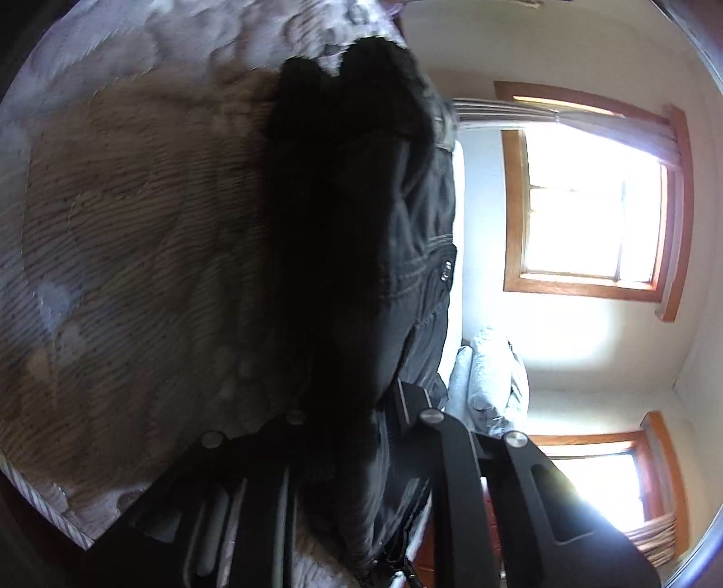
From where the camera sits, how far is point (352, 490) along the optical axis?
9.7 cm

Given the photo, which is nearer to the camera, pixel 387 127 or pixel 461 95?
pixel 387 127

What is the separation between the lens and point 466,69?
1415mm

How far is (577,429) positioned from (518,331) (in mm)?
1159

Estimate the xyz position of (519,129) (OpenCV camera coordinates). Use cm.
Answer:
(114.9, -122.7, 151.7)

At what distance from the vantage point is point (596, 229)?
1641 millimetres

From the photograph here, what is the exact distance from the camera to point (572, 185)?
158.9 centimetres

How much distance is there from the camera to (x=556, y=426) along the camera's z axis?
1.85 m

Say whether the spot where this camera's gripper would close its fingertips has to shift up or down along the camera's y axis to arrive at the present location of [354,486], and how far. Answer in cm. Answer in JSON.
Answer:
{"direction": "down", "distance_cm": 4.4}

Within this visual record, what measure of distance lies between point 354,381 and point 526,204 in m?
2.23

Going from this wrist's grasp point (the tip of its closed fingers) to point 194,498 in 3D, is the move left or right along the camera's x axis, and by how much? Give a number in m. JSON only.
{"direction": "left", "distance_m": 0.041}

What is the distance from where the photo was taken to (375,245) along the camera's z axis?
82mm

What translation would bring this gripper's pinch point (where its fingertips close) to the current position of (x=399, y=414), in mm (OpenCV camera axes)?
(12, 4, -46)

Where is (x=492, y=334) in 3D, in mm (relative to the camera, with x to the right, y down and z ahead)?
(805, 226, 1580)

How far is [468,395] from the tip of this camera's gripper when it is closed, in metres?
1.31

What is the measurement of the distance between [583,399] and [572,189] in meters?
2.02

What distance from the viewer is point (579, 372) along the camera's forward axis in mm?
2037

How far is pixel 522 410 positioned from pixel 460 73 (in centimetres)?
225.6

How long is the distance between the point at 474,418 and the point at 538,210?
164.1cm

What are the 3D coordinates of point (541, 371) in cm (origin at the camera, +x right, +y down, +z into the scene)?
(170.5, 70.3, 219.4)

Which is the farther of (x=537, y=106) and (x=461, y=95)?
(x=461, y=95)

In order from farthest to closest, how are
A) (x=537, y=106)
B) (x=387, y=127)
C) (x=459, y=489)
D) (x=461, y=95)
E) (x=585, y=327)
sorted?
(x=585, y=327)
(x=461, y=95)
(x=537, y=106)
(x=387, y=127)
(x=459, y=489)

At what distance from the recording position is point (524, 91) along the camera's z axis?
1.35 m

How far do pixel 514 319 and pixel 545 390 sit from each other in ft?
3.07

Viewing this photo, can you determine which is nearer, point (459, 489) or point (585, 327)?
point (459, 489)

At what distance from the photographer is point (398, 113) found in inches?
2.81

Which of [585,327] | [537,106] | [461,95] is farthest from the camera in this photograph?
[585,327]
